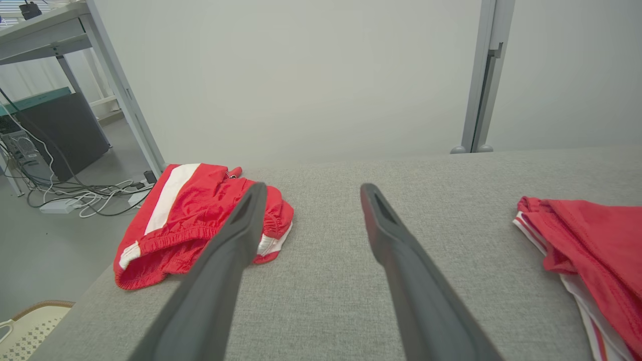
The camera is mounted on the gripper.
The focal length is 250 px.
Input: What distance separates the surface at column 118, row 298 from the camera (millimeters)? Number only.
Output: 258
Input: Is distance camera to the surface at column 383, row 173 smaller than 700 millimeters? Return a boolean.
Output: True
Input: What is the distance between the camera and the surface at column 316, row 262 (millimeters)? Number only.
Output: 252
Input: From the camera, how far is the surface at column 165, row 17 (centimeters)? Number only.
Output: 61.3
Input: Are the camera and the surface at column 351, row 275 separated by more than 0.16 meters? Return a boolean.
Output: True
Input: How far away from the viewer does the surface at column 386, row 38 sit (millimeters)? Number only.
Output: 579
